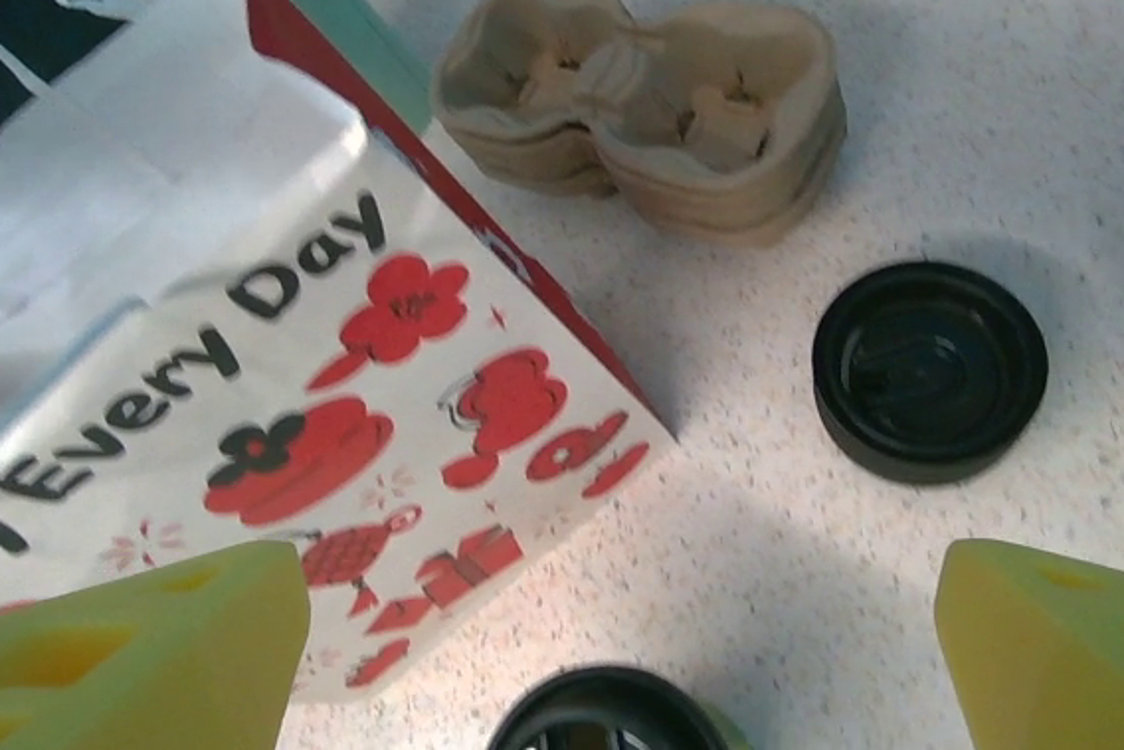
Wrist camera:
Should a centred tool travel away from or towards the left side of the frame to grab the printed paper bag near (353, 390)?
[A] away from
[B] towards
B
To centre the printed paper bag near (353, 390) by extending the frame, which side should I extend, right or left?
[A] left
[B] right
A
